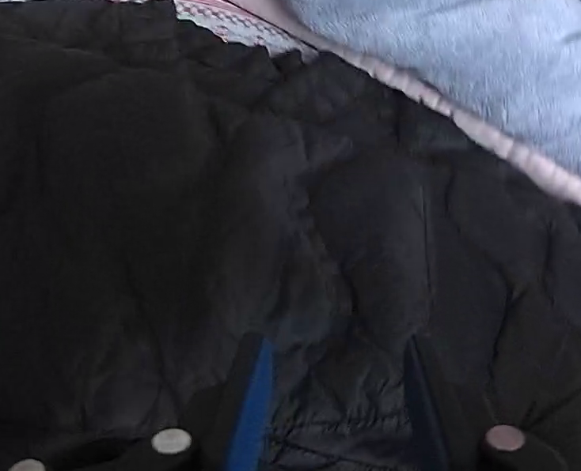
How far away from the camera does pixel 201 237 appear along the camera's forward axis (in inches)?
7.26

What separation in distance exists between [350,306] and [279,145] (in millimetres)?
83

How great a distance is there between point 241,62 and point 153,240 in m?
0.172

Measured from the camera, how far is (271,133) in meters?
0.231

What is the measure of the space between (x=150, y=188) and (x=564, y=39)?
318mm

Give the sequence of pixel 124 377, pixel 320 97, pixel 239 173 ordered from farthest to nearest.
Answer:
1. pixel 320 97
2. pixel 239 173
3. pixel 124 377

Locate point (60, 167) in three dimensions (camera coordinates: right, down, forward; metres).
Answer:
(-0.092, -0.026, 0.177)

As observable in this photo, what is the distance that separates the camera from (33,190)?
0.169 metres

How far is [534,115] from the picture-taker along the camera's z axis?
33.8 cm

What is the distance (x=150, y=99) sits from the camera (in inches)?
8.41

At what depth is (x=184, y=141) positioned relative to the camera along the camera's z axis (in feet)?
0.674

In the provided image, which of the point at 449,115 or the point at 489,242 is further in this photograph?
the point at 449,115

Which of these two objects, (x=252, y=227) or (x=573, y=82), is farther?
(x=573, y=82)

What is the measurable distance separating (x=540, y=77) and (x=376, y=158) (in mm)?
173

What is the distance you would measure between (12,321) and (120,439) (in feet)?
0.177

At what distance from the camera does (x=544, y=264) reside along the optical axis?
277 millimetres

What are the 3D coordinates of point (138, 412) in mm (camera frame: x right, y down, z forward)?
(-50, 57, 145)

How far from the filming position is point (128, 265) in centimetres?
16.9

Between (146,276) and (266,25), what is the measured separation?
0.289m

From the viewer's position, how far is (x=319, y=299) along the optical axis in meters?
0.192

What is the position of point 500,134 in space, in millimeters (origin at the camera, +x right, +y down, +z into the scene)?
(168, -82, 361)

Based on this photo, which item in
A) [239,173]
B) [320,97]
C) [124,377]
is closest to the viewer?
[124,377]

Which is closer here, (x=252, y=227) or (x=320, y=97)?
(x=252, y=227)
